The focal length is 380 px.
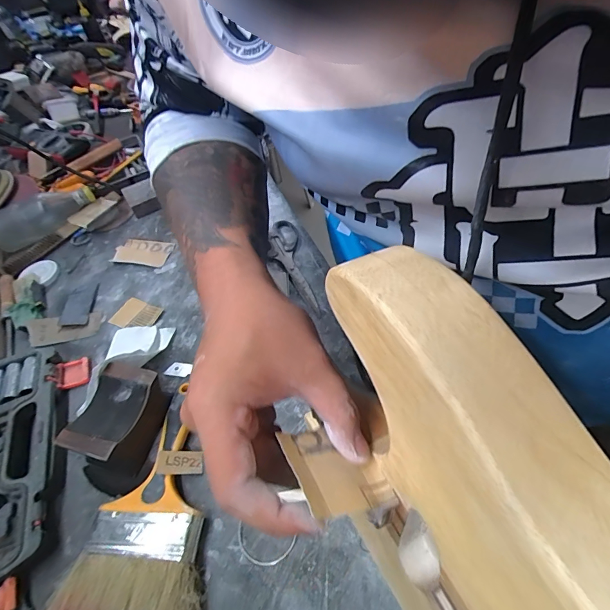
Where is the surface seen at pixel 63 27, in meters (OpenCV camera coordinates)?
(-0.942, -1.083, 1.487)

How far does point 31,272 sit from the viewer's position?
0.602m

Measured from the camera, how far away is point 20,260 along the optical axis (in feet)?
2.044

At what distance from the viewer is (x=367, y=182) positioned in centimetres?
17.0

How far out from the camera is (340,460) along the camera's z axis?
200 mm

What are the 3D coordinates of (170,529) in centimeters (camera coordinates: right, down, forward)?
(-11.9, 19.9, 33.6)

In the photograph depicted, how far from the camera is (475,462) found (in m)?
0.114

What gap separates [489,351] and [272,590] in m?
0.309

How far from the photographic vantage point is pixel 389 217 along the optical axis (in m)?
0.200

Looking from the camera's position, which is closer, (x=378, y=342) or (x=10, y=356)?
(x=378, y=342)

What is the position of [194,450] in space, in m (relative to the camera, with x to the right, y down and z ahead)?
(-0.115, 0.152, 0.396)

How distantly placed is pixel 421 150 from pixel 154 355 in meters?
0.416

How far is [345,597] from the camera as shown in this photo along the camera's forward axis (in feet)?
1.013

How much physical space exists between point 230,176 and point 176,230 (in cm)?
5.6

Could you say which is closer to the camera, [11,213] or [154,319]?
[154,319]

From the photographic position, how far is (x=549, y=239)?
0.560 ft

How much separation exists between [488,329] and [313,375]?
0.323 ft

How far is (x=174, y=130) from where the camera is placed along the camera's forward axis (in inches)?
11.59

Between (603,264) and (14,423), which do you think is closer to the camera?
(603,264)

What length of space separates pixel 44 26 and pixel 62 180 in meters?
1.181

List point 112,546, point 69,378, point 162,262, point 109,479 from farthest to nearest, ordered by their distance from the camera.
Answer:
point 162,262 > point 69,378 > point 109,479 > point 112,546

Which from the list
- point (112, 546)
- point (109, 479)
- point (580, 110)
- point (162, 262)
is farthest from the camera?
point (162, 262)

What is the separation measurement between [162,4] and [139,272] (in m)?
0.444
